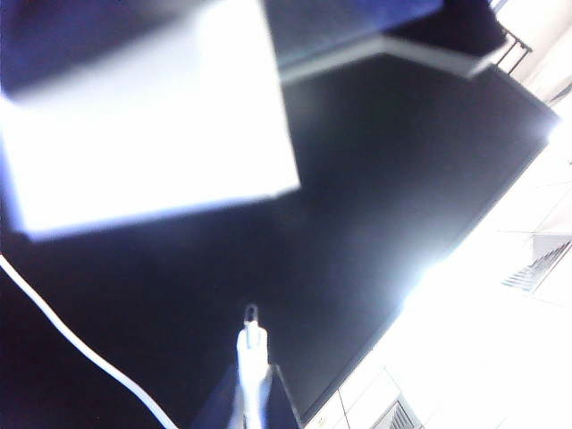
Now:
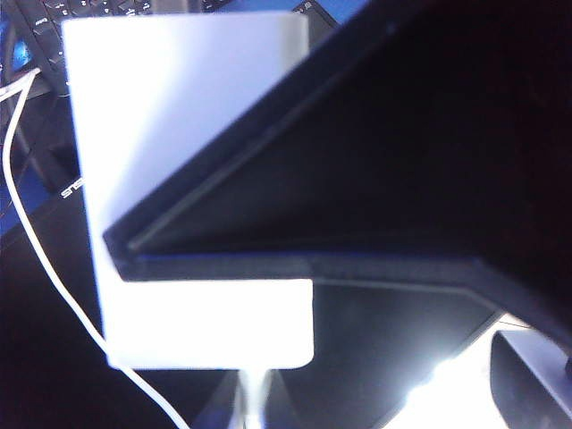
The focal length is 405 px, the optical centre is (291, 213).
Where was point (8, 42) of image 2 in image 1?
out of view
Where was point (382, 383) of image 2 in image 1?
[388, 265]
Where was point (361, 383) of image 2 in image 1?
[366, 268]
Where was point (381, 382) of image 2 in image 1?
[387, 264]
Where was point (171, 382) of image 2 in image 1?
[167, 297]
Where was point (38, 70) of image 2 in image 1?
out of view
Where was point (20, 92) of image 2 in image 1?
out of view
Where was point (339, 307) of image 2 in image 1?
[333, 194]
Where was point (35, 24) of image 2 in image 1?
out of view
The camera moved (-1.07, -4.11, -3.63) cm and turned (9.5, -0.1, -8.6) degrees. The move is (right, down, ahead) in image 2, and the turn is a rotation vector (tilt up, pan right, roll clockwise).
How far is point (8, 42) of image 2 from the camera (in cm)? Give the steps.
Same point in image 1: out of view, so can't triangulate
Estimated depth ≈ 35.9 cm
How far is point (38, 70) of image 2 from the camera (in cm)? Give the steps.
Same point in image 1: out of view, so can't triangulate
Estimated depth ≈ 38.6 cm
